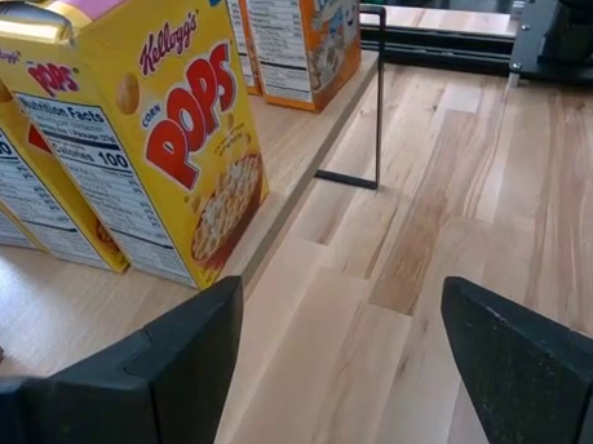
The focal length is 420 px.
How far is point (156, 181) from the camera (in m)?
0.145
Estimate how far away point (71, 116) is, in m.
0.126
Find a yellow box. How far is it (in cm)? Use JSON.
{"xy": [124, 80], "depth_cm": 12.3}
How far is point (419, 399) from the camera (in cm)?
29.2
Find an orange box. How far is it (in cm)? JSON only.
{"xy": [302, 18], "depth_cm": 22.8}
